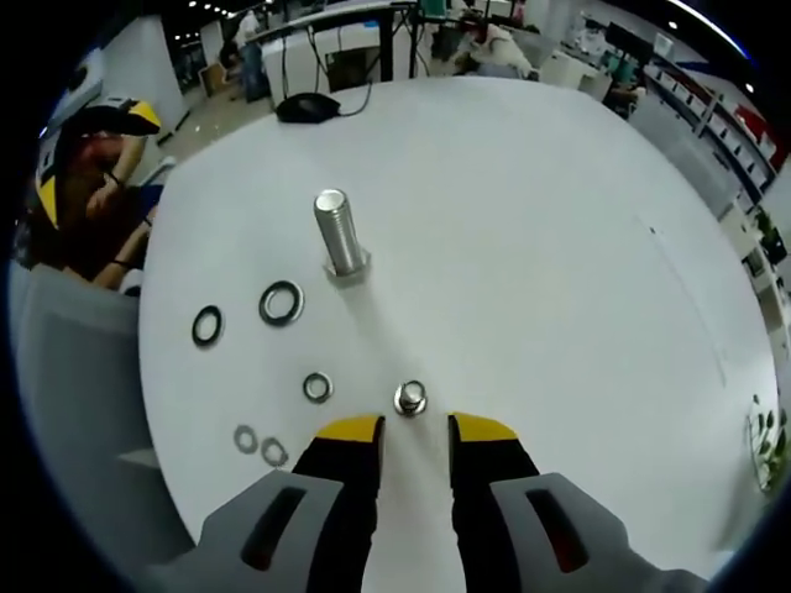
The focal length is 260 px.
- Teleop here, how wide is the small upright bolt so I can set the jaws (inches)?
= 0.7
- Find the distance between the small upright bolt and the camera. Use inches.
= 5.7
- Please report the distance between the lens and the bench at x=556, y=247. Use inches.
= 7.7
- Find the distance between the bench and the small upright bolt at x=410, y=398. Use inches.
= 6.8
